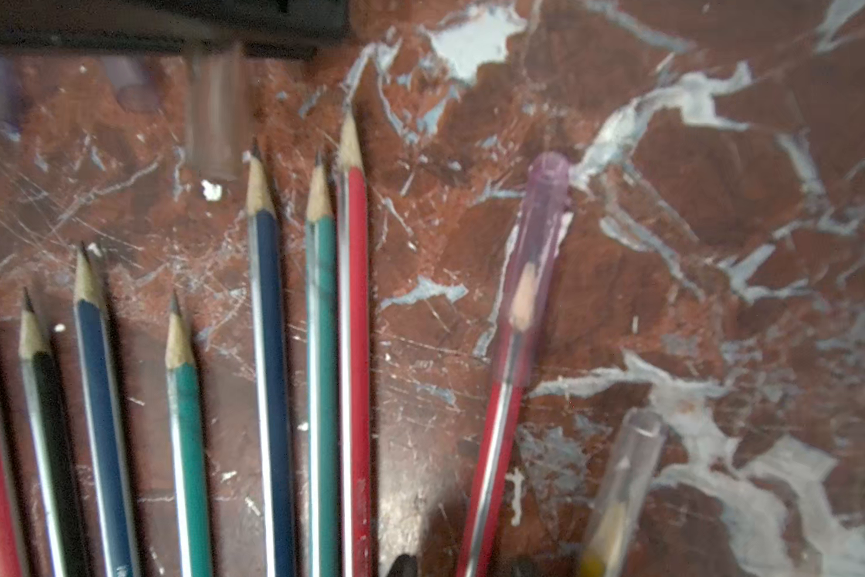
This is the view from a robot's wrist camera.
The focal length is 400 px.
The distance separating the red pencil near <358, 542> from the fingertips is 0.028 m.
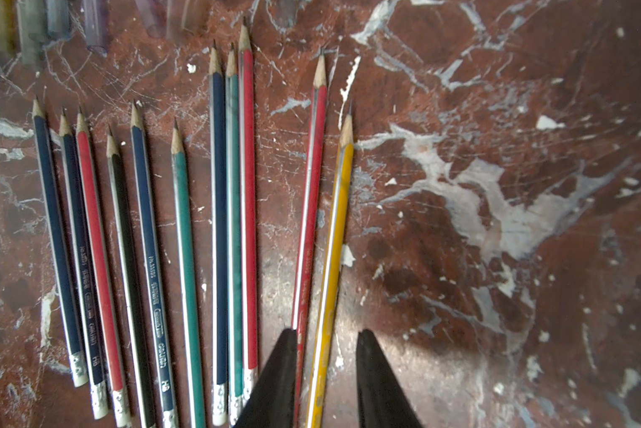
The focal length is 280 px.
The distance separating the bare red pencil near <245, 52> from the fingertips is 0.126 m.
